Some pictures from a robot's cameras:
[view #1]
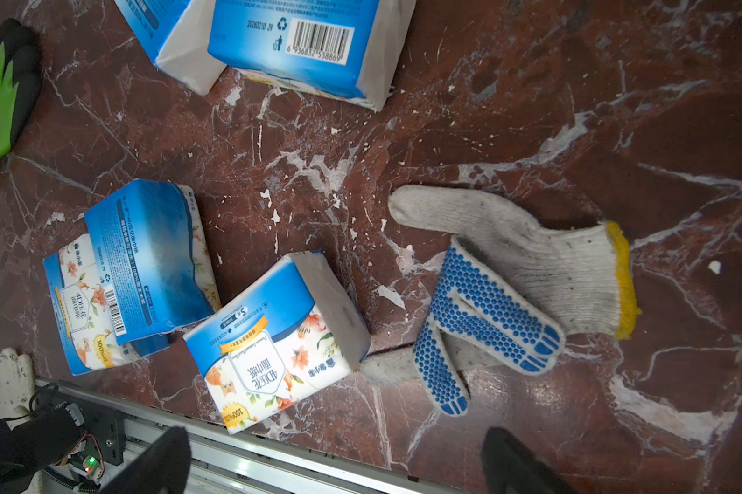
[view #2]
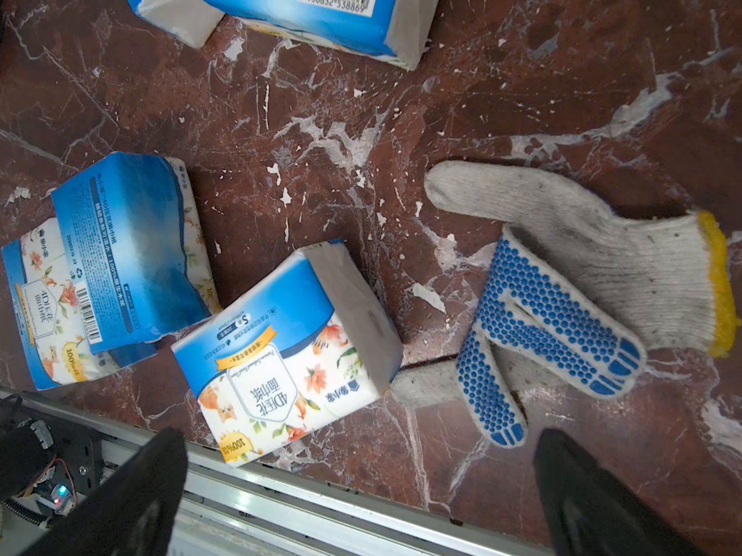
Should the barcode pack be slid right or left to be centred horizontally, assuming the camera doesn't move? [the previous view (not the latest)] right
